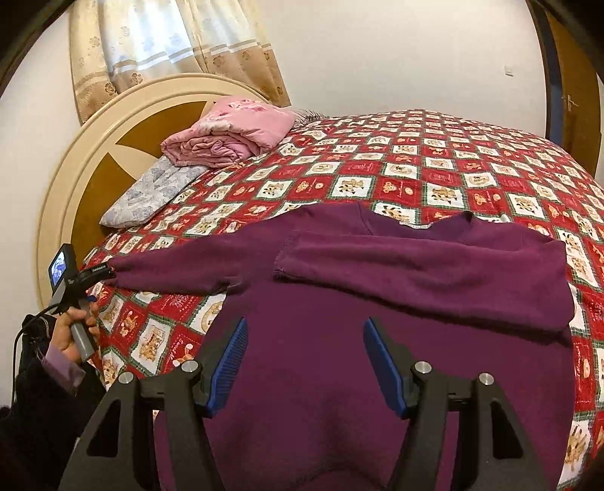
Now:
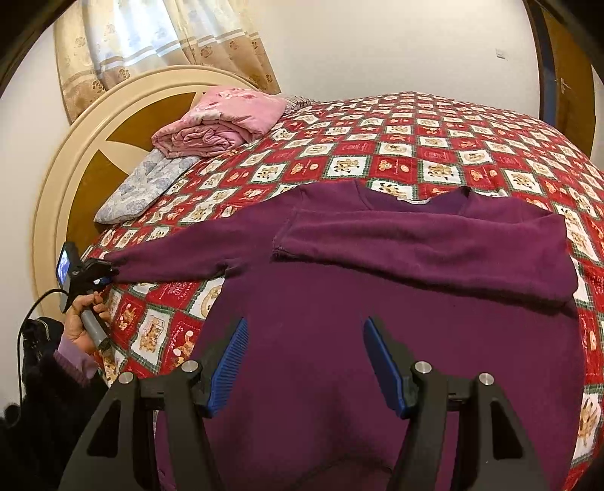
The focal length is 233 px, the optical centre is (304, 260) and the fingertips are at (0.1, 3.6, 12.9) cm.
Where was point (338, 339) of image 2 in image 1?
[334, 359]
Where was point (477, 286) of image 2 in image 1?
[473, 314]
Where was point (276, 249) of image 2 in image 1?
[277, 270]
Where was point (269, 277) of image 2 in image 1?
[269, 297]
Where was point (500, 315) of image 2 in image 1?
[494, 343]
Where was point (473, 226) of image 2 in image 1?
[472, 253]
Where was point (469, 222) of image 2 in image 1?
[468, 250]
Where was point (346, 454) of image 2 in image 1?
[341, 462]
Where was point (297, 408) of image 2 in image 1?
[293, 419]
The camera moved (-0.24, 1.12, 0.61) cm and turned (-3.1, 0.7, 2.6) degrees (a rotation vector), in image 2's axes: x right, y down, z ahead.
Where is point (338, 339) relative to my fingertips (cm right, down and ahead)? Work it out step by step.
Match in image 1: (334, 359)
Lens distortion: small
Without the rotation = (334, 359) rotated by (3.1, -0.7, -2.6) degrees = (335, 343)
Parallax in y = 343 - 339 = 4 px, too small to triangulate
Estimated depth: about 19.7 cm
Right of the camera: about 3.0 cm
Down from the camera: about 7.0 cm
Offset = (right, down, depth) - fingertips = (3.0, 7.0, 19.7) - (0.1, 3.6, 12.9) = (2.9, 3.4, 6.8) cm
Between the fingers? no
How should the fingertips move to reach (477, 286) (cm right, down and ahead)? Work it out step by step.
Match in image 1: (473, 314)
Lens distortion: too large to triangulate
Estimated depth: about 18.7 cm
Right of the camera: about 17.5 cm
Down from the camera: about 2.6 cm
Offset = (right, down, depth) - fingertips = (17.5, 2.6, 18.7) - (0.1, 3.6, 12.9) = (17.4, -1.0, 5.8) cm
Between the fingers? no
